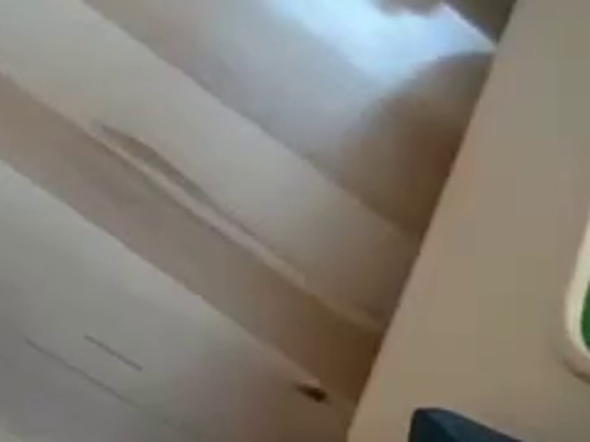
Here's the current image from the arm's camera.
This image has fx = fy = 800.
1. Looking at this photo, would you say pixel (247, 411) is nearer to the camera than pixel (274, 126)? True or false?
true
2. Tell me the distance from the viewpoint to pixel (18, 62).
160 mm
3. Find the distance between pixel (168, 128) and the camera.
172 mm
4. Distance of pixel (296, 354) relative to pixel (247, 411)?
17 mm
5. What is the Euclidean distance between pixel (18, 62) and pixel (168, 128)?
34 mm
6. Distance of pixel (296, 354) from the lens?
166 mm
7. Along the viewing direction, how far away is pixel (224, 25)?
190 mm
